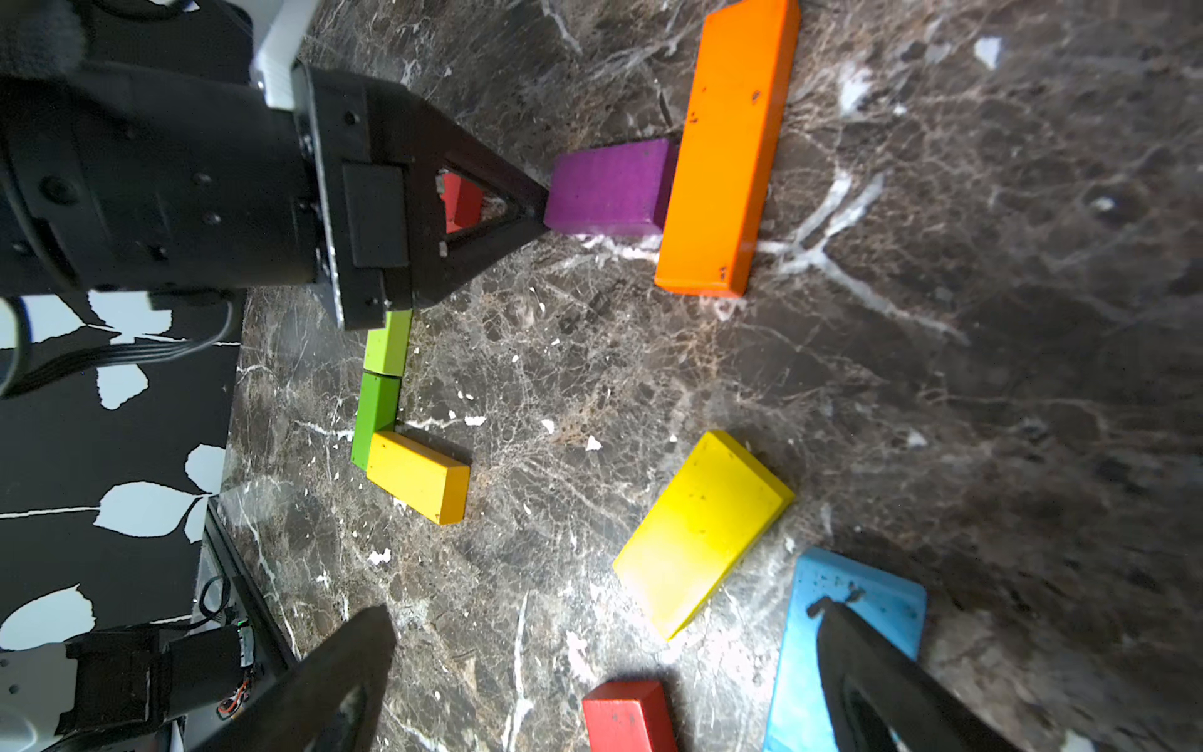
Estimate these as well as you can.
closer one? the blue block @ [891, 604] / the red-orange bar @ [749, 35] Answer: The blue block.
